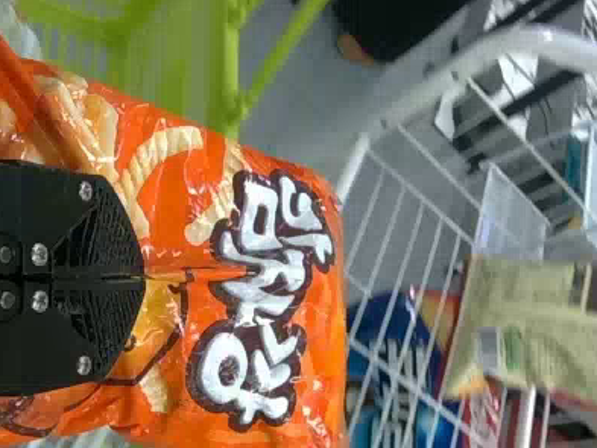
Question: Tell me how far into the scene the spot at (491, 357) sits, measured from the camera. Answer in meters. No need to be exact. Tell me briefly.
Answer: Depth: 0.43 m.

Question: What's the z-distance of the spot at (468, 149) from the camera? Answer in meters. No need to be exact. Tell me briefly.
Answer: It's about 2.38 m away.

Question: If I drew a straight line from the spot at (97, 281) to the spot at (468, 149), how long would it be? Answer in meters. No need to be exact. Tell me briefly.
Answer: That's roughly 2.36 m.

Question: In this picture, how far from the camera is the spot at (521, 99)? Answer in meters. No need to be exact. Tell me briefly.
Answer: About 2.35 m from the camera.

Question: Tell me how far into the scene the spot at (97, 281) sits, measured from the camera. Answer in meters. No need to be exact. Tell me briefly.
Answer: It's about 0.15 m away.

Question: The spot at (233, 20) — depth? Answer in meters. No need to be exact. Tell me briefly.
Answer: I'd estimate 0.42 m.

